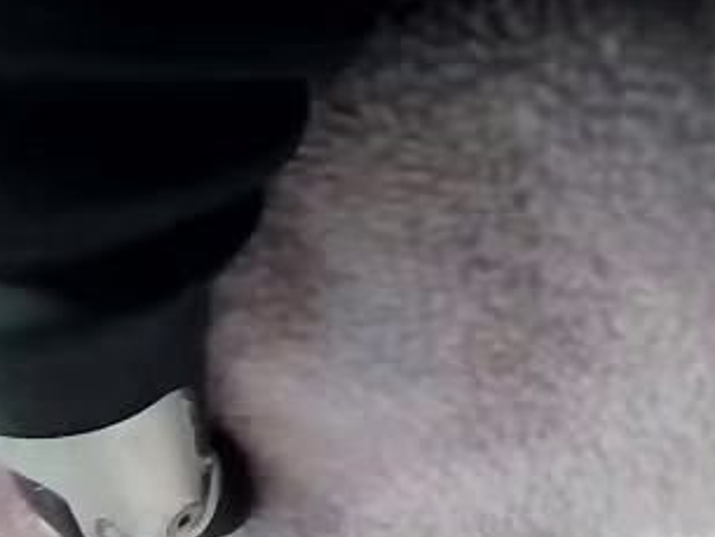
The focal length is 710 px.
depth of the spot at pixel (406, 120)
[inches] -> 3.4 inches.
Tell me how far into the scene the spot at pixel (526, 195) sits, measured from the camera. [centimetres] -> The spot at pixel (526, 195) sits about 8.7 centimetres away.
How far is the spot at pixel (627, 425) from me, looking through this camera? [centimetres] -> It's roughly 8.9 centimetres from the lens.
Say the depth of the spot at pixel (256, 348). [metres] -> 0.089 metres or so.
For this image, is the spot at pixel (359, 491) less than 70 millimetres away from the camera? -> no
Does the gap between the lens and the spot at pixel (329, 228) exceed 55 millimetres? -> yes
